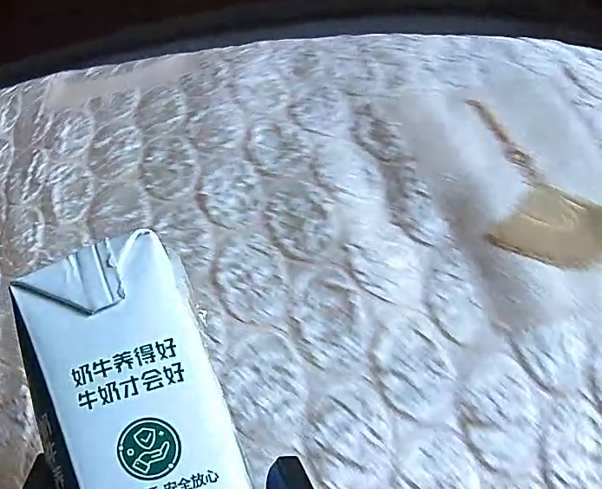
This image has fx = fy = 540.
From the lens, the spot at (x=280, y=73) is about 292 mm away.
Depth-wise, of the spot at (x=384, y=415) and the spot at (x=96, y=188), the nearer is the spot at (x=384, y=415).
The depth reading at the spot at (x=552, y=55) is 284 mm.
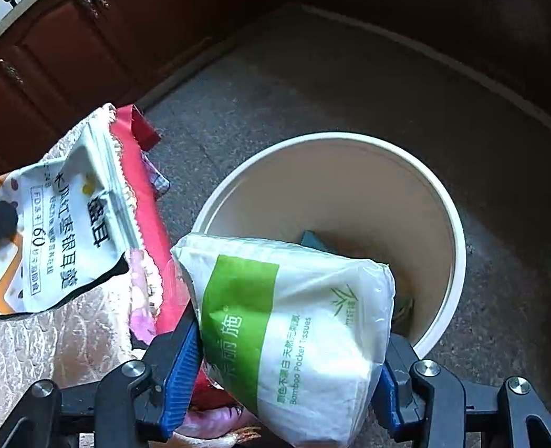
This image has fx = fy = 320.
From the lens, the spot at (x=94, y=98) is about 1152 mm away.
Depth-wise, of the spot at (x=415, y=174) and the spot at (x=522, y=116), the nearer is the spot at (x=415, y=174).
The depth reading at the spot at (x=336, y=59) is 1118 mm.
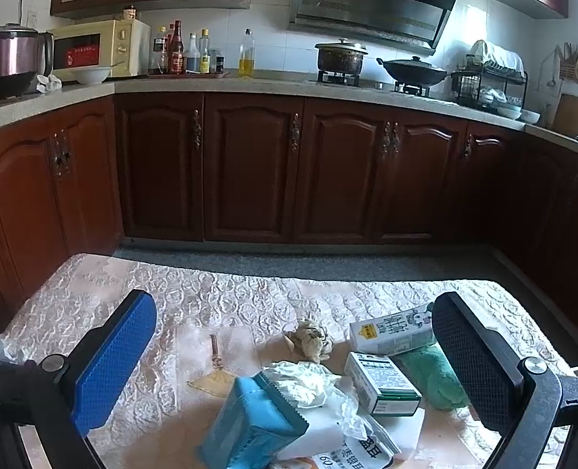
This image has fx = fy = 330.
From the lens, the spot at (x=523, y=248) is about 1433 mm away.
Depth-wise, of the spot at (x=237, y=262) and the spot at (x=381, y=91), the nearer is the spot at (x=381, y=91).
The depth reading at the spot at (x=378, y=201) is 1492 mm.
